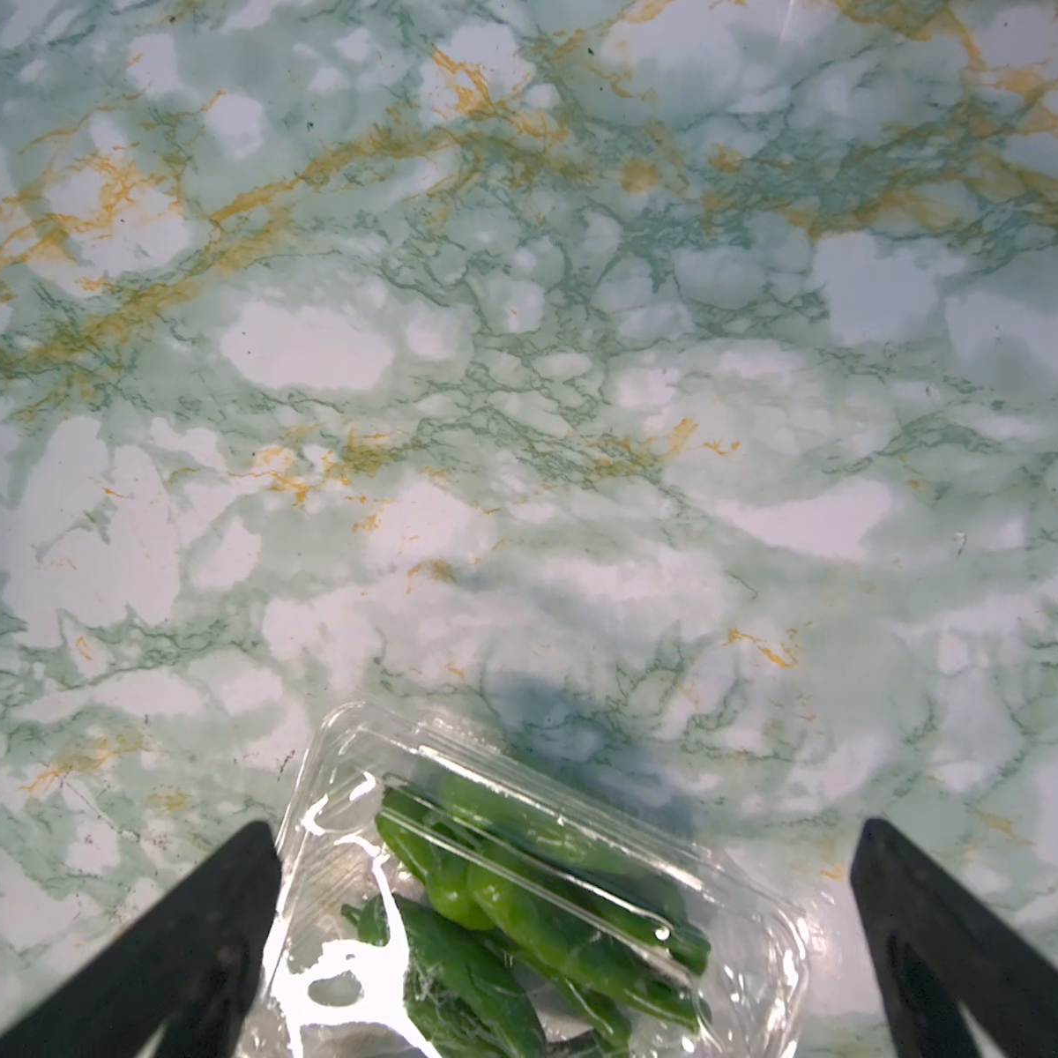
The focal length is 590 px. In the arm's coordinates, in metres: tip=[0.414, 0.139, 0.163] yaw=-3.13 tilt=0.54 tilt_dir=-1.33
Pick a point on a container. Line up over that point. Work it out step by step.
Container: at (631, 923)
Going straight down, the gripper lands at: (598, 675)
Offset right in the picture ≈ 0.013 m
Offset up in the picture ≈ -0.080 m
Picture right, in the arm's axes = (cos(yaw), sin(yaw)) = (cos(-3.13), sin(-3.13)) = (-1.000, -0.012)
Picture up, in the arm's axes = (-sin(yaw), cos(yaw)) = (0.012, -1.000)
Move = offset right × picture right + offset up × picture up = 0.013 × (-1.000, -0.012) + (-0.080) × (0.012, -1.000) = (-0.014, 0.080) m
Target = tip + move = (0.414, 0.139) + (-0.014, 0.080) = (0.400, 0.219) m
Distance to move = √((-0.014)² + 0.080²) = 0.081 m
Lined up before the move (within 0.02 m)? 0.081 ≥ 0.02, so no
